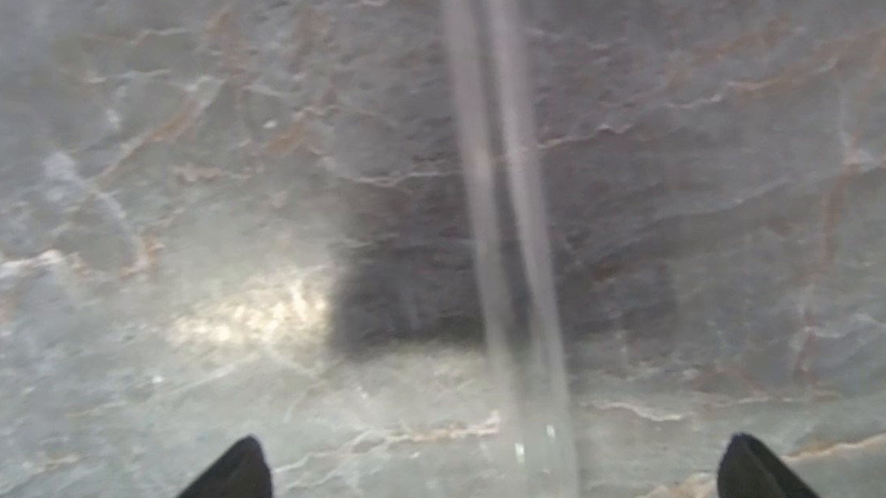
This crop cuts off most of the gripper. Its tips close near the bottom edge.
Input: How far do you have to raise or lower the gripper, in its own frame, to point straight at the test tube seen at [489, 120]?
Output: Up by 5.0 cm.
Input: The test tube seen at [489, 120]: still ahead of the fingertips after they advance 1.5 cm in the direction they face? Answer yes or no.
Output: Yes.
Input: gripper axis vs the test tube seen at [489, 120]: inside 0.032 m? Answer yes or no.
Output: No.
